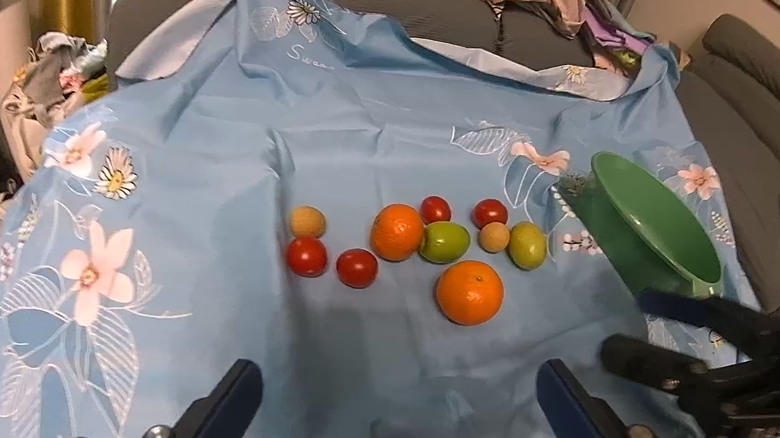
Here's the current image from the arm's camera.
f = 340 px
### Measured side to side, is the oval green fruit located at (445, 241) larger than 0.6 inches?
yes

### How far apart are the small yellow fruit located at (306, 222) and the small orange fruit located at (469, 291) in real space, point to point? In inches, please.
5.0 inches

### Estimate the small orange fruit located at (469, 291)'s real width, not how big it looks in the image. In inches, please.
1.8 inches

